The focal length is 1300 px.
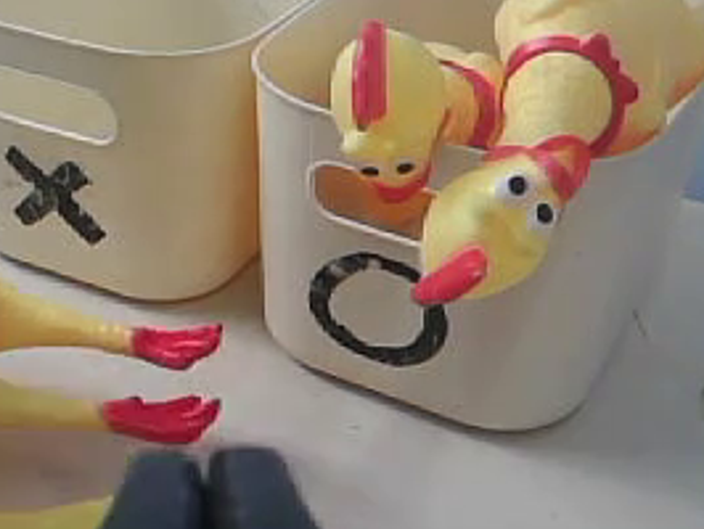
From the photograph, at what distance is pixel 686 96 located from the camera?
0.569 metres

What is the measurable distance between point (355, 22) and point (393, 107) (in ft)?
0.835

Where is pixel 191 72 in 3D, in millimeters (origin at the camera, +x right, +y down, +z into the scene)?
(-70, -84, 566)

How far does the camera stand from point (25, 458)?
550 millimetres

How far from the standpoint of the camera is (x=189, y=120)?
0.581 m

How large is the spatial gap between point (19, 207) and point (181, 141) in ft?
0.354

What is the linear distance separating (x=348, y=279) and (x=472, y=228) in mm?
187

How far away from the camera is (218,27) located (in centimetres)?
81.7

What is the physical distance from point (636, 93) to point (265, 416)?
8.37 inches

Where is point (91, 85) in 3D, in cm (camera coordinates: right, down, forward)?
(-11.6, -8.0, 57.3)

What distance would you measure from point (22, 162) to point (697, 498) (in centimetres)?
33.9

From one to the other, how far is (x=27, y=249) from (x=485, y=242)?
0.343m

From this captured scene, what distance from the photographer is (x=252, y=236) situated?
2.165 feet

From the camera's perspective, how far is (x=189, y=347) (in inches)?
22.01

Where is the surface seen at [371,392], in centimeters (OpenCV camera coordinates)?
(0.9, 5.9, 60.7)

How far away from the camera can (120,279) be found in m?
0.642

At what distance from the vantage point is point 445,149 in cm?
50.5

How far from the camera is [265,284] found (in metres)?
0.616
